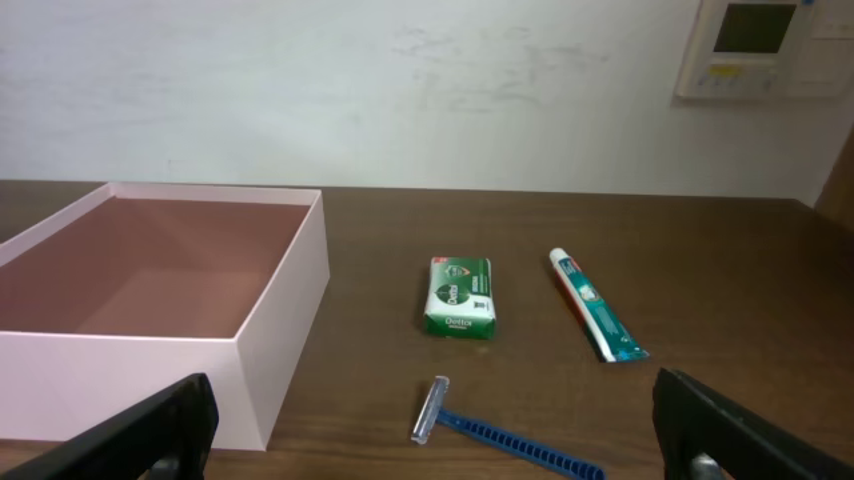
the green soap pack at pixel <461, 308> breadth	5.3 centimetres.
